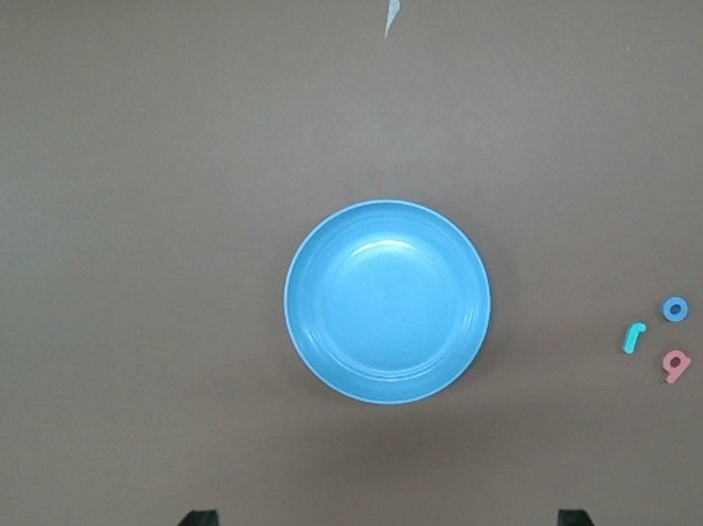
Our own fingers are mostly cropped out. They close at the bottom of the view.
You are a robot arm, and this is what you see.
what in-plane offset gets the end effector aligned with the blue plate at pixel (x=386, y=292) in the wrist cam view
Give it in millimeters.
29 millimetres left / 41 millimetres up.

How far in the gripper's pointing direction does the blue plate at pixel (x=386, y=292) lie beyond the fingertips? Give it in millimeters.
407 millimetres.

